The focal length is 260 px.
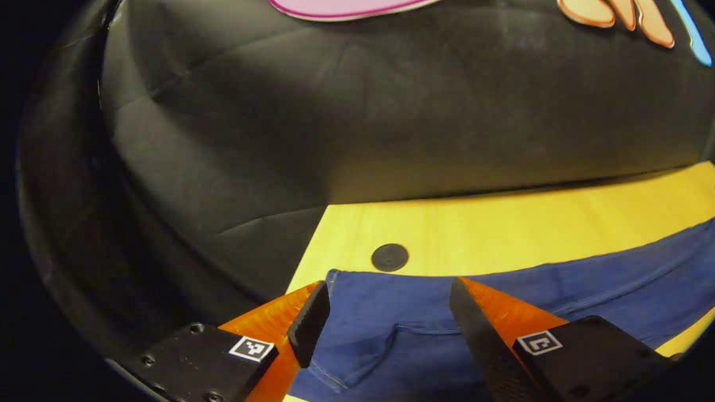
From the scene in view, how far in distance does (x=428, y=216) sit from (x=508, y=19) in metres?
0.347

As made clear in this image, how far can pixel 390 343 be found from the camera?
0.772 ft

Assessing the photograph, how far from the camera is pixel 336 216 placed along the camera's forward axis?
0.456 metres

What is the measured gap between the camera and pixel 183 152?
446 millimetres

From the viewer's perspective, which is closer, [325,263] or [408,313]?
[408,313]

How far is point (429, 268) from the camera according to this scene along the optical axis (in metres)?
0.310

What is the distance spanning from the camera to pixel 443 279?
11.31 inches

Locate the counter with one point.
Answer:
(514, 223)

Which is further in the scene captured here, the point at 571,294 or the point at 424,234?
the point at 424,234

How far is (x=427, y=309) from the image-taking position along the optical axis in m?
0.256

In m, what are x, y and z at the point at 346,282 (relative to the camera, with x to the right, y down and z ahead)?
(-0.017, 0.123, 0.321)

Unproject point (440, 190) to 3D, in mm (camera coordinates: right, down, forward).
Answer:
(138, -18, 406)

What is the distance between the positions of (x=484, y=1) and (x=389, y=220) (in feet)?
1.269

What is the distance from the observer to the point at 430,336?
0.228 meters

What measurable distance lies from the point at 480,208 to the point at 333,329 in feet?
0.986

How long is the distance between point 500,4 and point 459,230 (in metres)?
0.356

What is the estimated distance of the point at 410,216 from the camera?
0.407 meters
